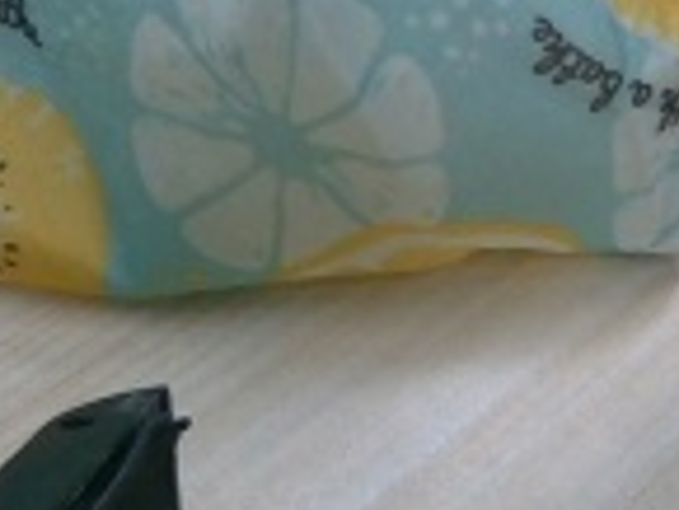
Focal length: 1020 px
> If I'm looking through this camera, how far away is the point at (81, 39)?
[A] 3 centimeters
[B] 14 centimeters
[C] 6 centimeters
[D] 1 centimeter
[B] 14 centimeters
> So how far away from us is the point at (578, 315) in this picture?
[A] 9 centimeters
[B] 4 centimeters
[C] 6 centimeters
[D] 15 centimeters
[D] 15 centimeters
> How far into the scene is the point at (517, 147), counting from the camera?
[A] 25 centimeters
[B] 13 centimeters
[B] 13 centimeters
